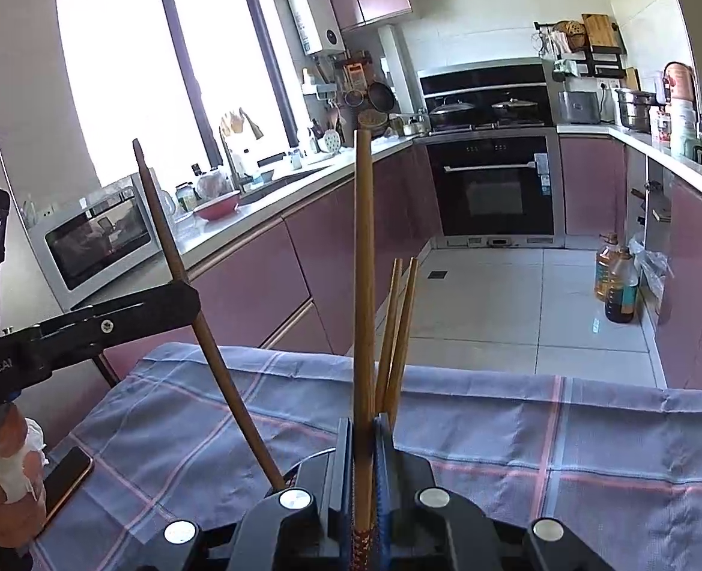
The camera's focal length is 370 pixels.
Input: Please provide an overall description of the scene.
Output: The photo shows a kitchen with glossy purple cabinets, pale countertops and a large bright window on the left. In the foreground, slender wooden sticks stand upright near a black gripper, above a table covered with a checked cloth. Cookware rests on the stove at the back, and bottles stand on the tiled floor to the right.
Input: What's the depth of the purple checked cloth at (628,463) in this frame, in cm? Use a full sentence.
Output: From the lens, the purple checked cloth at (628,463) is about 19.8 cm away.
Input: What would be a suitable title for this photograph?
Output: Gripper and Wooden Sticks in a Kitchen
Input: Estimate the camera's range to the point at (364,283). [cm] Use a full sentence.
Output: In camera coordinates, the point at (364,283) has a depth of 12.0 cm.
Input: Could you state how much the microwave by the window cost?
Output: The photo cannot show its price.
